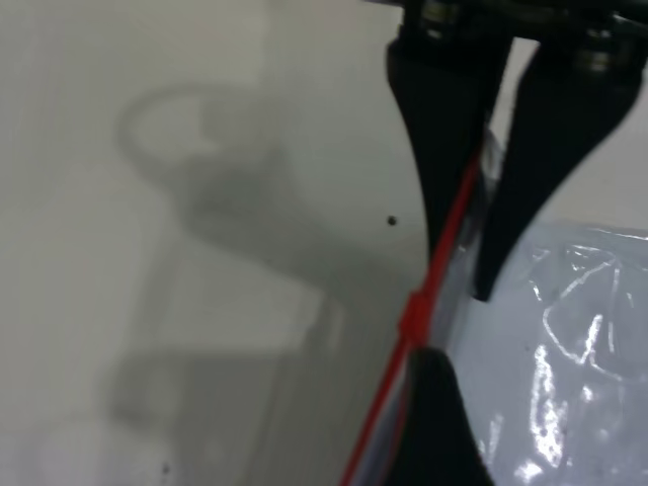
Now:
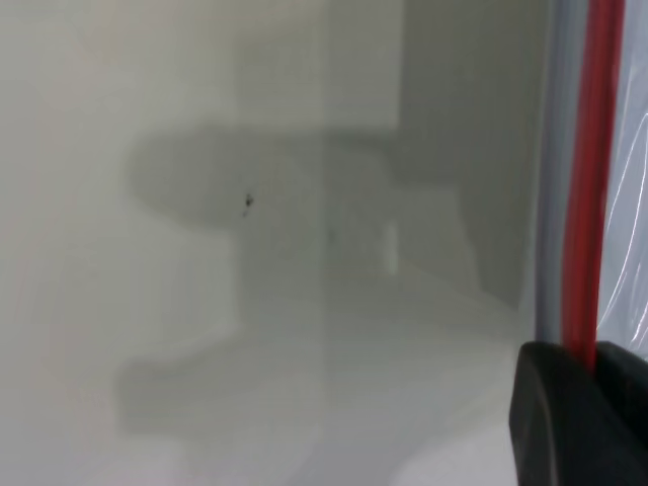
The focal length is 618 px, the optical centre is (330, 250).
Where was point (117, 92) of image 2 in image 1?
[54, 404]
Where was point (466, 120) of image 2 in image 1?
[337, 377]
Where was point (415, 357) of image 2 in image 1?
out of view
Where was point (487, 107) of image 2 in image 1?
[351, 364]
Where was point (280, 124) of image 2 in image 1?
[189, 405]
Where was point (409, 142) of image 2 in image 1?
[295, 401]
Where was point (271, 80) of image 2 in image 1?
[179, 372]
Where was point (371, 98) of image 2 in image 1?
[259, 372]
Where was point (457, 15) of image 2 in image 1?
[316, 301]
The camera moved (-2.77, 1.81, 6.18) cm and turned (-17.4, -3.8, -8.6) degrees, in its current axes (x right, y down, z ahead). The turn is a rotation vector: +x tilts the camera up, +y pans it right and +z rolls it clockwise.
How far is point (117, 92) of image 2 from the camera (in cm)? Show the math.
Same point in image 1: (54, 404)
Lens distortion: small
Without the rotation = (54, 404) rotated by (17.4, 3.8, 8.6) degrees = (101, 174)
Parallax in y = 174 - 92 = 82 px
Pixels from centre = 174 - 250 = -76 px
Depth = (focal length * move down - pixels from centre * move ahead) / parallax = (618 * 1.81 - (-76) * 6.18) / 82 = (1118.58 - (-469.68)) / 82 = 1588.26 / 82 = 19.4 cm
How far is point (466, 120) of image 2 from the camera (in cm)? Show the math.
Same point in image 1: (337, 377)
Lens distortion: small
Without the rotation = (337, 377) rotated by (17.4, 3.8, 8.6) degrees = (373, 191)
Parallax in x = 373 - 466 = -93 px
Pixels from centre = 373 - 330 = 43 px
Depth = (focal length * move right - pixels from centre * move ahead) / parallax = (618 * (-2.77) - 43 * 6.18) / (-93) = (-1711.86 - 265.74) / (-93) = -1977.6 / (-93) = 21.3 cm
